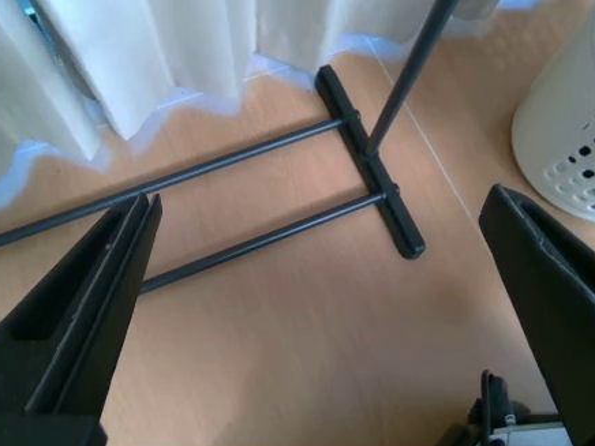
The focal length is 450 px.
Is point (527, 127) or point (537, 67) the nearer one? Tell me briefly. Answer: It's point (527, 127).
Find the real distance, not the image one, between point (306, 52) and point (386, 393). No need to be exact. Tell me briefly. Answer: The distance is about 62cm.
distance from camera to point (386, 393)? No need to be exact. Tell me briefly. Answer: Somewhere near 73cm.
